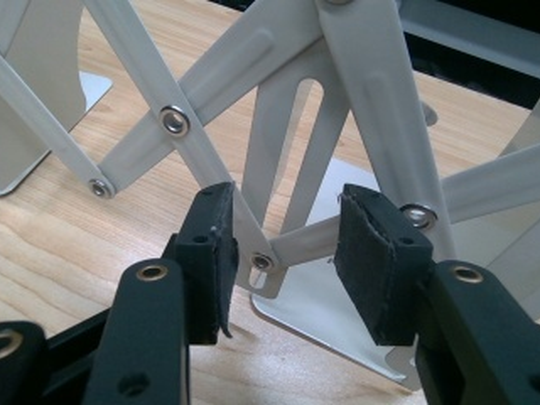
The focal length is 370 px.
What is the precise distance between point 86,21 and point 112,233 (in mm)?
258

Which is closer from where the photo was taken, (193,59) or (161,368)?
(161,368)

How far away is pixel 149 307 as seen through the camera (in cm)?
6.0

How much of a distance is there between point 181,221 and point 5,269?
0.086m

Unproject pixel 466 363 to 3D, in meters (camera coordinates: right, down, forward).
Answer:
(0.029, 0.024, 0.056)

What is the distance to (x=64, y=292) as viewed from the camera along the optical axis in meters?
0.166

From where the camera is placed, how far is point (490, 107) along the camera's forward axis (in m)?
0.371

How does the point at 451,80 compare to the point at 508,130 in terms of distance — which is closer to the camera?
the point at 508,130

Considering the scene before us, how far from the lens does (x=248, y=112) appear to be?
28.9 cm

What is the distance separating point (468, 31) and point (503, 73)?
31.5 centimetres

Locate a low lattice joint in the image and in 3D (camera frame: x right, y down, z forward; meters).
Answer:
(262, 260), at (-0.003, 0.022, 0.141)

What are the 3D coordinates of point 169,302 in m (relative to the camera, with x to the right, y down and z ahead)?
(-0.017, 0.017, 0.062)

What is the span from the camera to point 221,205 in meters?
0.090

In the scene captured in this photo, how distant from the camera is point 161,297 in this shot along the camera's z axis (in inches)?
2.48

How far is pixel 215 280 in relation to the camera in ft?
0.245

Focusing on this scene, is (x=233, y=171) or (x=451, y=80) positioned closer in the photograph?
(x=233, y=171)

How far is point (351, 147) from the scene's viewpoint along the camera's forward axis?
0.282 metres

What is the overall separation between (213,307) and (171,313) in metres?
0.017
